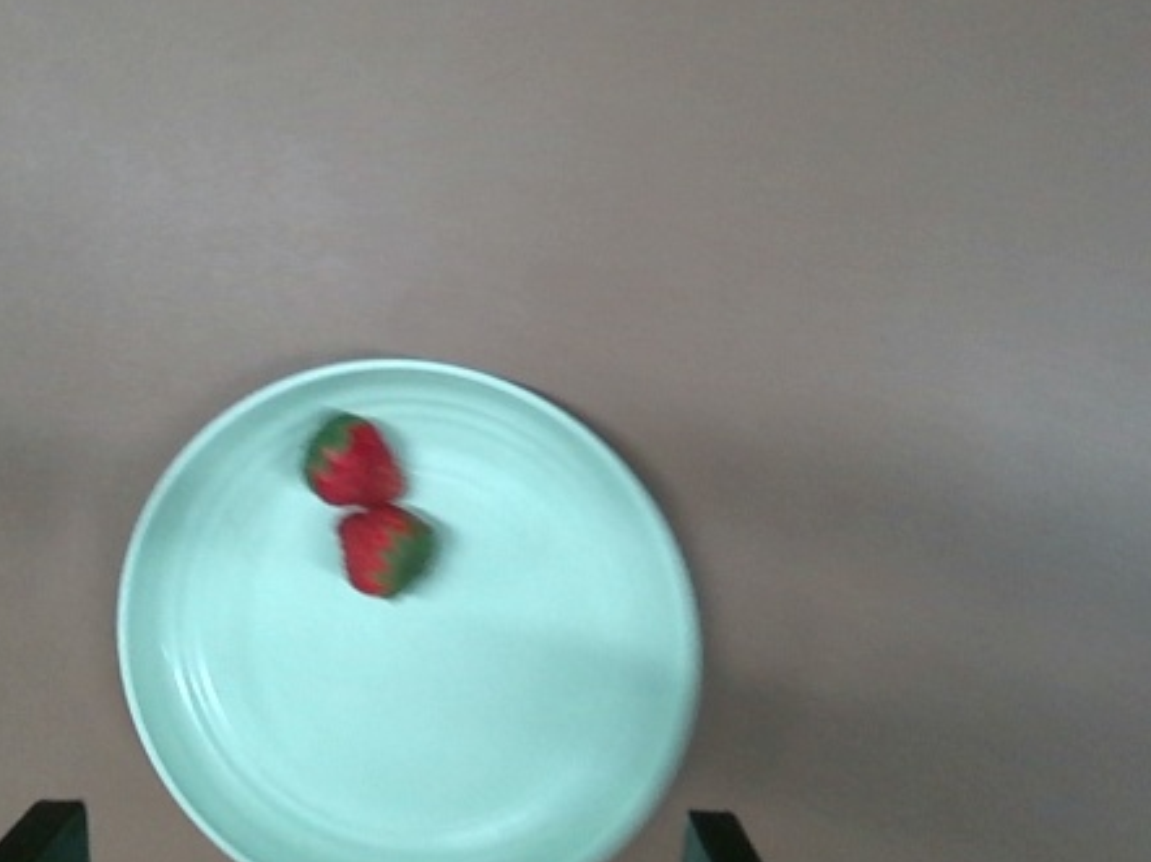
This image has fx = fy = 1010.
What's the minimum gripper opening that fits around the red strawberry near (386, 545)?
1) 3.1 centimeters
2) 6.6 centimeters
1)
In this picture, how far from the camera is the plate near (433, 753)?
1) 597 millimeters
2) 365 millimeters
2)
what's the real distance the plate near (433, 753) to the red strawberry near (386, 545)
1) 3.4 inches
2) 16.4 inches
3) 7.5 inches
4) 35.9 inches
1)
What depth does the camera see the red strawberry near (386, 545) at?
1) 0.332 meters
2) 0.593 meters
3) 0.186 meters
1)
